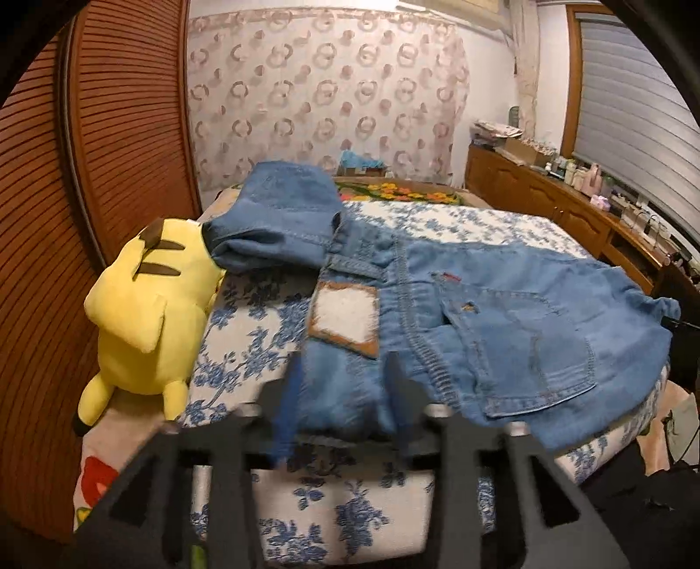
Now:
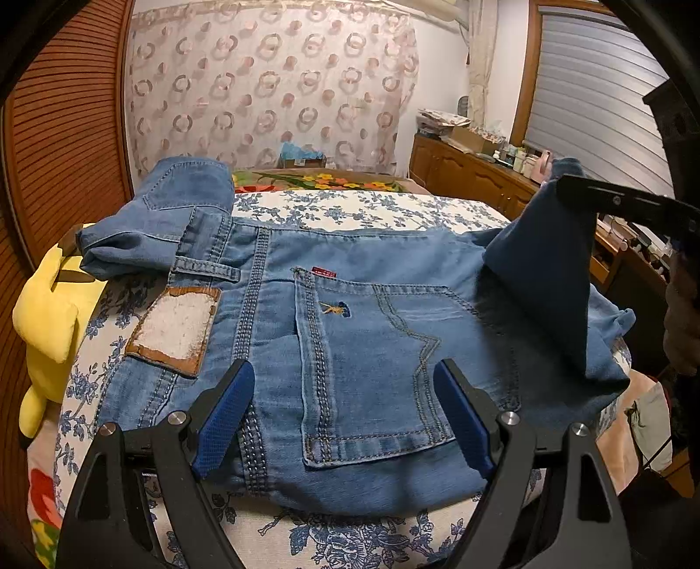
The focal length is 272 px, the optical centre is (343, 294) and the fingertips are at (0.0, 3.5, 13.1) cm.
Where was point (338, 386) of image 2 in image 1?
[490, 363]
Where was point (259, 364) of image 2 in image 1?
[440, 345]
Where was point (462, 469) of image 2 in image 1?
[565, 426]
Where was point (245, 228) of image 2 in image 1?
[384, 235]
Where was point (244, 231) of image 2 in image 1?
[383, 238]
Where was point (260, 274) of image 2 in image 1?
[406, 275]
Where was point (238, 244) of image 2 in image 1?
[379, 248]
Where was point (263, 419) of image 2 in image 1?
[455, 384]
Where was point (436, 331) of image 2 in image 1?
[538, 327]
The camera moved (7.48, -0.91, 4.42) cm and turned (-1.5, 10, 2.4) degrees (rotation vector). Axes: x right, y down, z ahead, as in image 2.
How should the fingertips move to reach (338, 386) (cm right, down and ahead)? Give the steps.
Match in image 1: (490, 363)
Lens distortion: too large to triangulate
Depth by eye ≈ 13.8 cm
Right of the camera ≈ -0.2 cm
Down from the camera ≈ 4.9 cm
Offset = (right, down, depth) − fingertips = (-0.2, 4.9, 13.8) − (0.0, 3.5, 13.1) = (-0.2, 1.4, 0.7) cm
Between the fingers? maybe
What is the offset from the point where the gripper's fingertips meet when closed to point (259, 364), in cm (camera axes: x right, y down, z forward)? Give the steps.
Match in image 1: (440, 345)
Lens distortion: too large to triangulate
Depth by eye ≈ 13.9 cm
Right of the camera ≈ -4.5 cm
Down from the camera ≈ 3.8 cm
Offset = (right, down, depth) − fingertips = (-4.5, 3.8, 13.9) − (0.0, 3.5, 13.1) = (-4.5, 0.3, 0.8) cm
Between the fingers? maybe
